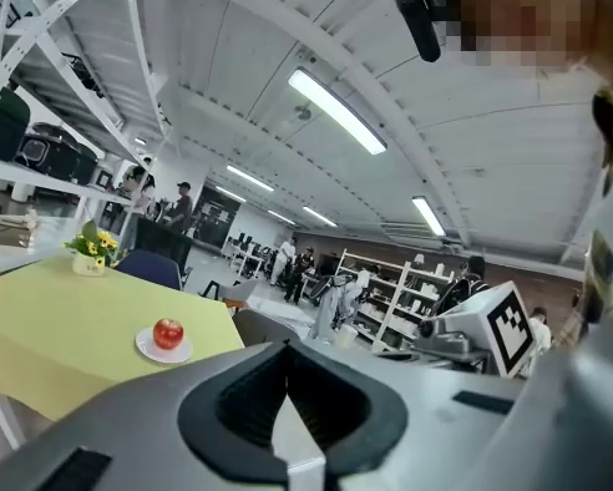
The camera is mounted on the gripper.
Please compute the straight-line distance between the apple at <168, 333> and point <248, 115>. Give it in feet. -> Looks like 10.4 feet.
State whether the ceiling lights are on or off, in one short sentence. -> The ceiling lights are on.
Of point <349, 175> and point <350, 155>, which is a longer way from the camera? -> I think point <349, 175>.
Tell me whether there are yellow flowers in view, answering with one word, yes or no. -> Yes
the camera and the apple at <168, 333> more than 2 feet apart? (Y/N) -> N
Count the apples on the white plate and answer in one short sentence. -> There is one apple on the white plate.
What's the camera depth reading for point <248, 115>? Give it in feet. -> Maybe 8.2 feet.
